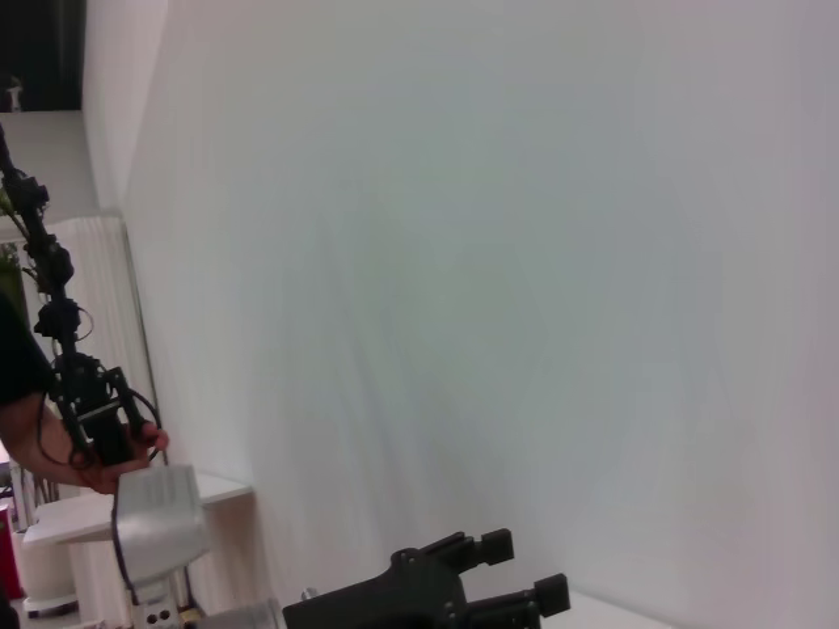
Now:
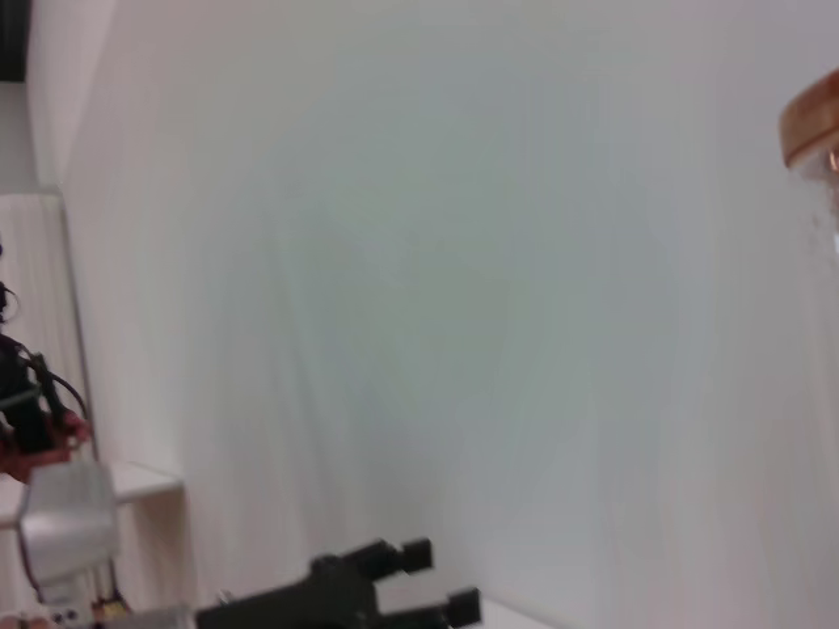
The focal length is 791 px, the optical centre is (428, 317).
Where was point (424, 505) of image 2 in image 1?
[495, 498]
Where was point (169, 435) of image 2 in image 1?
[237, 443]
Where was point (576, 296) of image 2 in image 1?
[643, 276]
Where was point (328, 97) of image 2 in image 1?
[378, 96]
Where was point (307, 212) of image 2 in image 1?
[362, 213]
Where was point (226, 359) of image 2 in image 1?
[289, 365]
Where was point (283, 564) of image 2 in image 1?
[357, 564]
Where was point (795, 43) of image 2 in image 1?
out of view
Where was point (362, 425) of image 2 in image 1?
[428, 421]
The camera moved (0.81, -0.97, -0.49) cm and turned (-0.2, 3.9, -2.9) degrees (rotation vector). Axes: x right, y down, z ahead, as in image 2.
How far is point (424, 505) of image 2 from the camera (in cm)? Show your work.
In image 1: (495, 498)
Lens distortion: small
Corrected for the turn = (495, 498) rotated by (0.2, -3.9, 2.9) degrees = (432, 496)
Shift in y = 496 - 505 = -9 px, too small to triangulate
Depth ≈ 78.9 cm
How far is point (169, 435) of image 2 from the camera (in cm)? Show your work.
In image 1: (237, 443)
Lens distortion: small
Corrected for the turn = (237, 443) rotated by (0.2, -3.9, 2.9) degrees = (173, 431)
Shift in x = 173 - 169 = 4 px, too small to triangulate
Depth ≈ 159.2 cm
